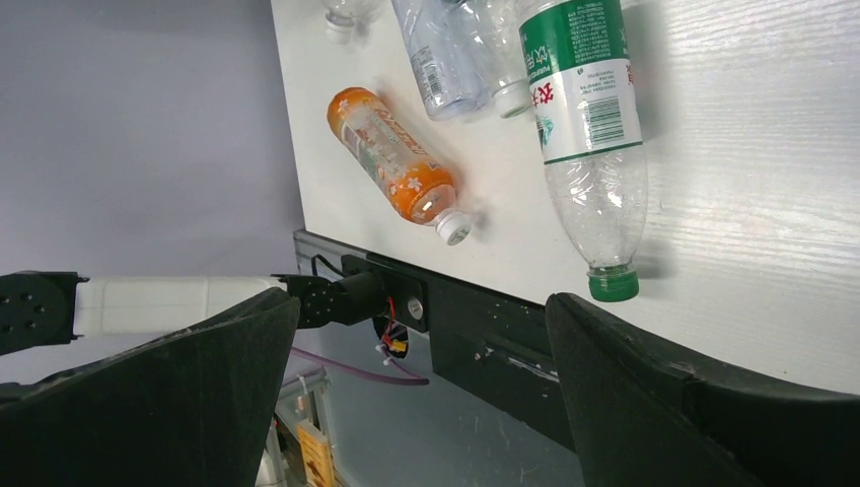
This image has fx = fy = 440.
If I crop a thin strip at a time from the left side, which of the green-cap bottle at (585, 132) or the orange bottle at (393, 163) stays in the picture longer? the green-cap bottle
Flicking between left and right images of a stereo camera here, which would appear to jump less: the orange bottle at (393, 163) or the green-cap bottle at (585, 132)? the orange bottle
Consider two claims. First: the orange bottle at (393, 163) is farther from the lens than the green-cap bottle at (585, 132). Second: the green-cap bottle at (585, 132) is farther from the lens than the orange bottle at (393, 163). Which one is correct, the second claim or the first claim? the first claim
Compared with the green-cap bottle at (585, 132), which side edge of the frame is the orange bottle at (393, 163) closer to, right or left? left
